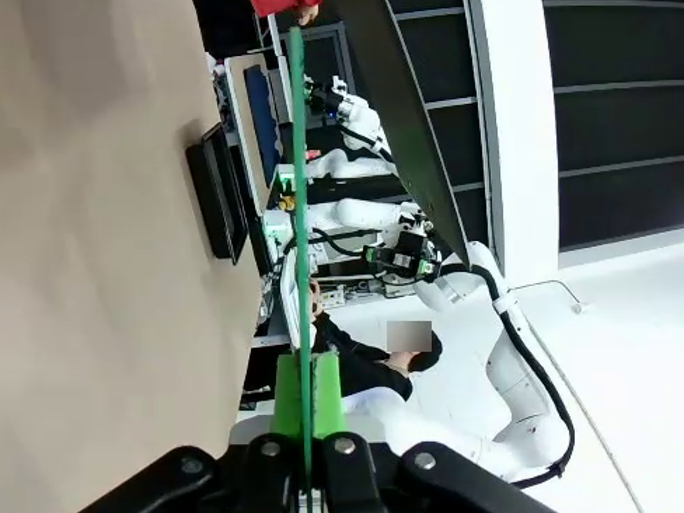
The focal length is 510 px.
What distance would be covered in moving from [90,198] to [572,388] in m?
3.92

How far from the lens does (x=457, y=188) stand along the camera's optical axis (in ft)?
16.39

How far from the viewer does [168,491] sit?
0.10 meters

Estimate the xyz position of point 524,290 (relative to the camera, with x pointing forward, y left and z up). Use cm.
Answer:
(497.7, -187.7, -35.4)

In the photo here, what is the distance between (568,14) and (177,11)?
474.1 cm

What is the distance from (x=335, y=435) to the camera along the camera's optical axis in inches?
4.80

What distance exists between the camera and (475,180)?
495.9 cm

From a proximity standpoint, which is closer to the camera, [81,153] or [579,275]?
[81,153]

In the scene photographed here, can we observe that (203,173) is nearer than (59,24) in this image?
No

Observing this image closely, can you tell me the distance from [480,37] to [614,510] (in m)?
3.93

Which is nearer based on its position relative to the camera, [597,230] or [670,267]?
[670,267]

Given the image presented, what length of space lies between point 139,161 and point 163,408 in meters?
0.24

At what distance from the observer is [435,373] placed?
13.921 feet

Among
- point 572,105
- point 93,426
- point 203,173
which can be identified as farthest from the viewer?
point 572,105

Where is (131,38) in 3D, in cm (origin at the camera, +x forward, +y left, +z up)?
(47.7, 22.4, 23.4)

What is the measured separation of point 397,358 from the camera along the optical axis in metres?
2.65

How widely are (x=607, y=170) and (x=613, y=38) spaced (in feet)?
4.62

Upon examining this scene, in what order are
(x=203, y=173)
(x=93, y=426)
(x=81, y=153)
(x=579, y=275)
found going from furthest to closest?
(x=579, y=275) → (x=203, y=173) → (x=81, y=153) → (x=93, y=426)

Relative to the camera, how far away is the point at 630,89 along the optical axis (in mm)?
4543

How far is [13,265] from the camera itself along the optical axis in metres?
0.25

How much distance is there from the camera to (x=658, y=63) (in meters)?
4.42

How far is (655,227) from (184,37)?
6.05 metres

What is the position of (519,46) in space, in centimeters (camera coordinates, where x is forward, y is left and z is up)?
(412.3, -161.8, 187.1)
